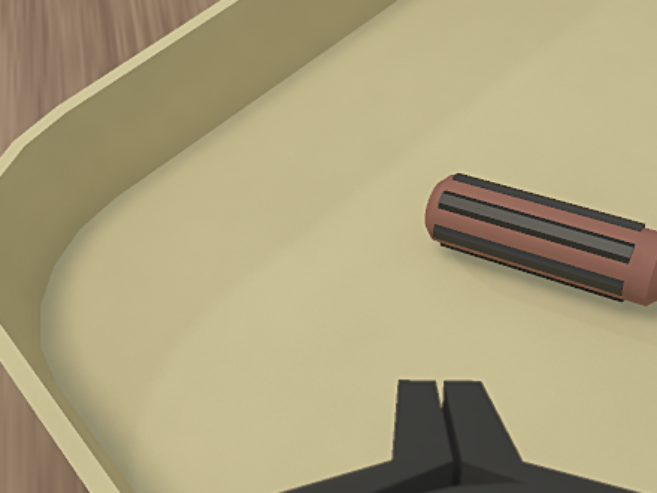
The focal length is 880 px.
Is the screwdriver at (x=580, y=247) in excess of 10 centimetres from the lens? yep
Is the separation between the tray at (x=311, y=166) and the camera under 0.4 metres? yep
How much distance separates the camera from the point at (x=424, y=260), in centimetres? That's 29.7 centimetres.
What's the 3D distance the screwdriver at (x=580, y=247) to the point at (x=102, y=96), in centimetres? The distance is about 17.2 centimetres.
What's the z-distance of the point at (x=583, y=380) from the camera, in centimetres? Its depth is about 26.0 centimetres.
